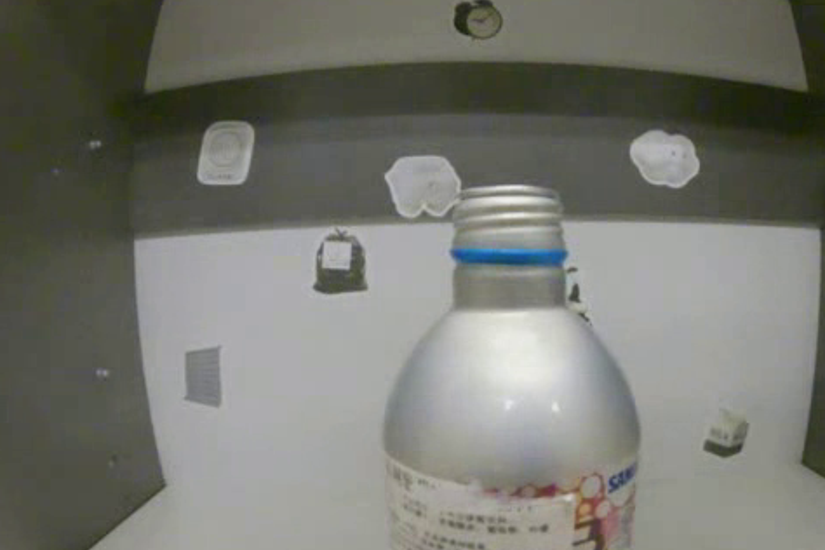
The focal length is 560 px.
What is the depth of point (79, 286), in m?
0.255
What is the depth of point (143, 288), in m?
0.319
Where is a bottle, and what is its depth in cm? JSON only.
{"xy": [516, 432], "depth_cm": 10.7}
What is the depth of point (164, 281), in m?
0.319
